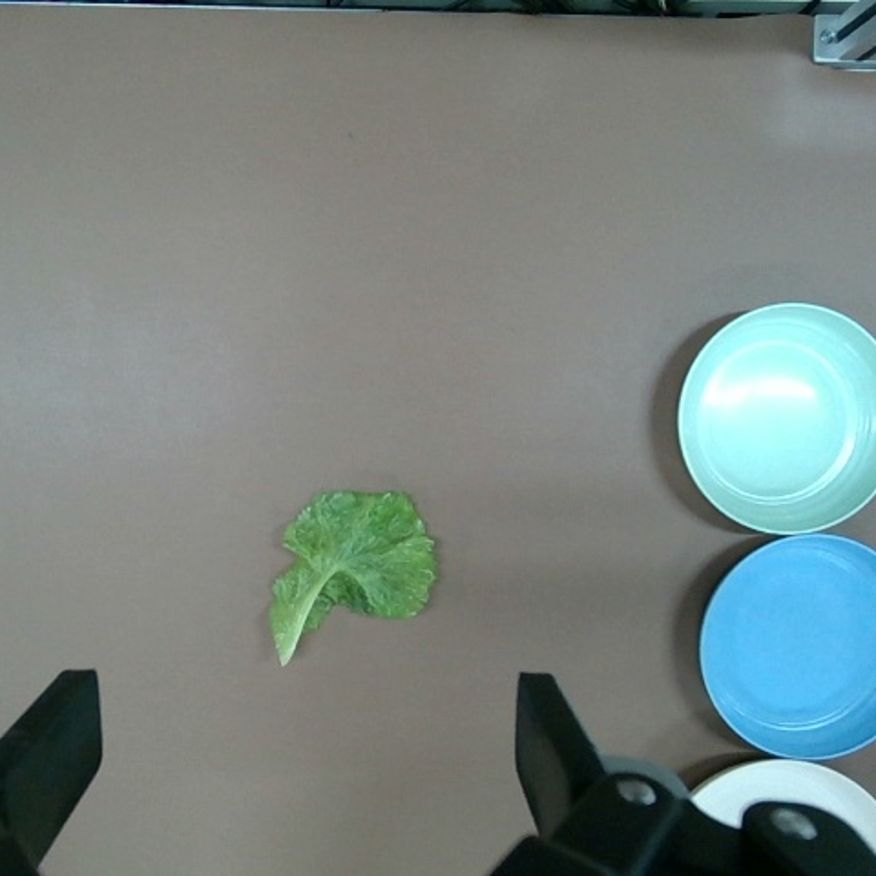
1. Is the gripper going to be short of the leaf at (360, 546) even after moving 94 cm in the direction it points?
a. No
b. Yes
a
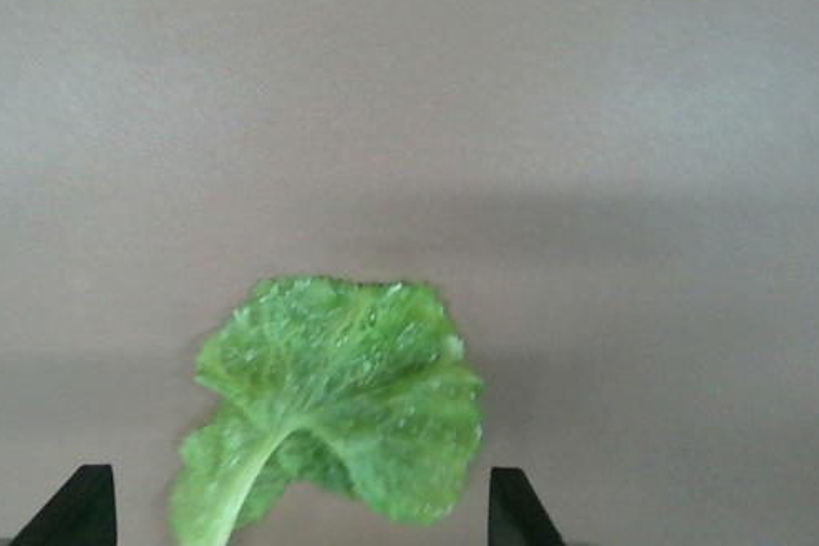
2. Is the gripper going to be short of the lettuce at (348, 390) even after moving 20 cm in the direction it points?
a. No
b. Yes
a
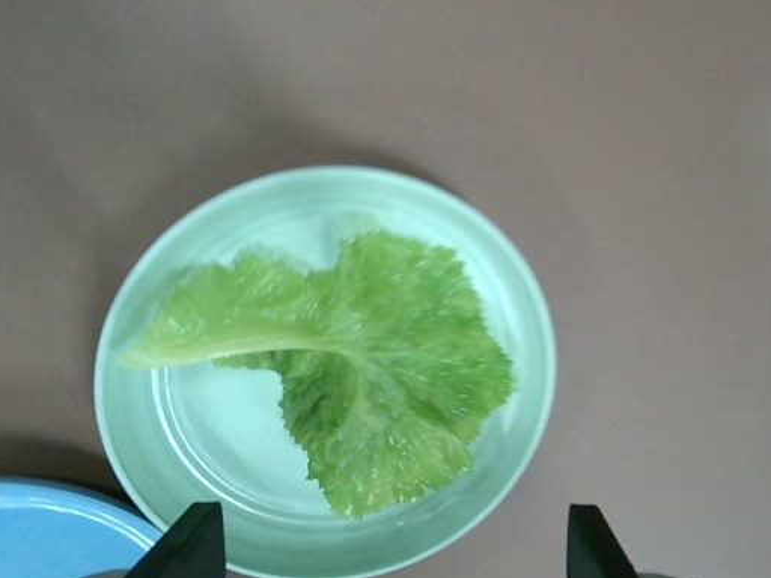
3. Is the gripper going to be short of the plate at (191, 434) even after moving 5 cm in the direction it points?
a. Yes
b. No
a
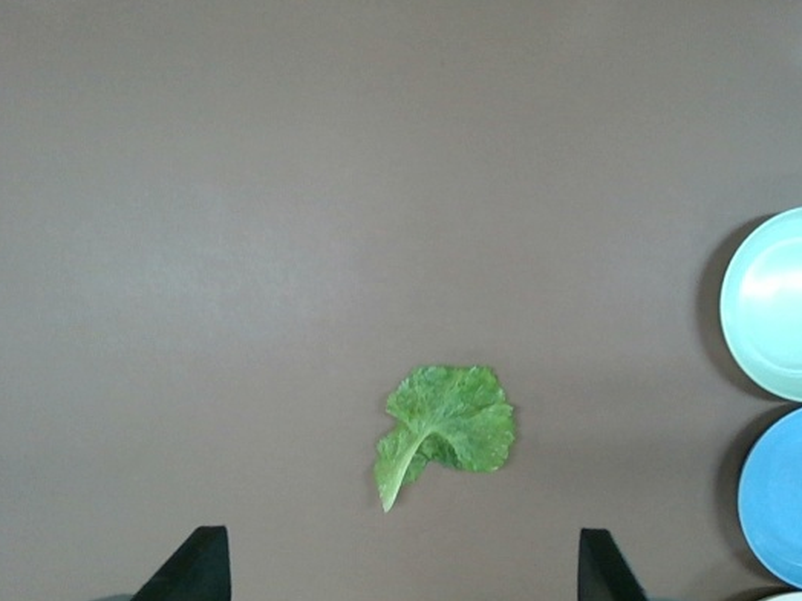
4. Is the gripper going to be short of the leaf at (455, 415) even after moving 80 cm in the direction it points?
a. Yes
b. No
b
